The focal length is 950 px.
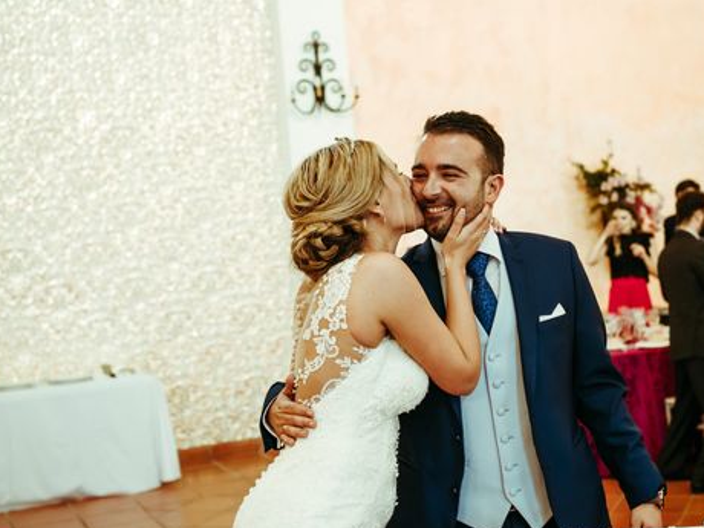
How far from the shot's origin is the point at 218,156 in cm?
741

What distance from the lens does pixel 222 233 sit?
7419mm

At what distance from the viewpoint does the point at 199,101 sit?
24.2 ft

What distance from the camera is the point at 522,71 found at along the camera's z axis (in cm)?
915

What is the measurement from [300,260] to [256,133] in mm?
5627

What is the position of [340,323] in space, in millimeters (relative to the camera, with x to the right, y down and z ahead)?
(-23, 124, 1964)

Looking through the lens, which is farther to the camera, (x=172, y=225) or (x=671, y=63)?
(x=671, y=63)

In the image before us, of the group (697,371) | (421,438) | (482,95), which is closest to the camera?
(421,438)

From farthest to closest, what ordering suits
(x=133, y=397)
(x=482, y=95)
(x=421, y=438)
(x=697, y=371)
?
(x=482, y=95), (x=133, y=397), (x=697, y=371), (x=421, y=438)

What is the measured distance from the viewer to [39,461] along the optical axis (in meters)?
6.19

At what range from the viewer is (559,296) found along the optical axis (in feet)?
6.71

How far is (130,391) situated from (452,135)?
4.77 m

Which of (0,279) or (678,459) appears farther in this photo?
(0,279)

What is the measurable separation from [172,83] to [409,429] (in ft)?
18.8

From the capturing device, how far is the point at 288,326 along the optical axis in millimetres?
7584

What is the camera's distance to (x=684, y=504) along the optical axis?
16.5ft

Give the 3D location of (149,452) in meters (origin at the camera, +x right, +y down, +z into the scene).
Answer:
(-1.37, 1.27, 6.42)

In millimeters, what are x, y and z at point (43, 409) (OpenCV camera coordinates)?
(-1985, 939, 6185)

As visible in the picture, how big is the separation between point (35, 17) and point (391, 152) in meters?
3.17

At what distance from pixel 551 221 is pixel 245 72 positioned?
339cm

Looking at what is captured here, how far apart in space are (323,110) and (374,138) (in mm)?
1336

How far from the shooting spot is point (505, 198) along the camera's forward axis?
355 inches

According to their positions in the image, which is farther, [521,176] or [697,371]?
[521,176]
